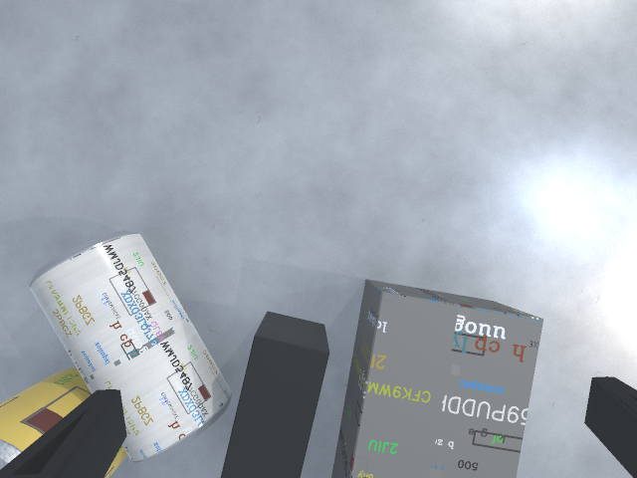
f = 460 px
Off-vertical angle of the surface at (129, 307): 56°
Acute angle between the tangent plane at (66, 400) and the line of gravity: 0°
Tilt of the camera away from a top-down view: 1°
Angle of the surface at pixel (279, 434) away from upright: 90°
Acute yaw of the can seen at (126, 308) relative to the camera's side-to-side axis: 60°
